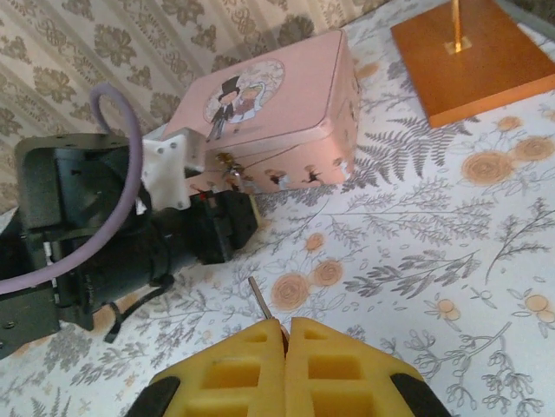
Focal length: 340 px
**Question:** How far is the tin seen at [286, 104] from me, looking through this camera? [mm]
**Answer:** 358mm.

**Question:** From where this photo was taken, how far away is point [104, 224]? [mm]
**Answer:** 205mm.

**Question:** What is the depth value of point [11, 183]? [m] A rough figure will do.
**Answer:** 0.74m.

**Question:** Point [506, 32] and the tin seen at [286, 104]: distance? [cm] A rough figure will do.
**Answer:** 26cm.

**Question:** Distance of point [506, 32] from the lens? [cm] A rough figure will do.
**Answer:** 37cm.

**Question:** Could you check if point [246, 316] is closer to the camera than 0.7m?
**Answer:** Yes.

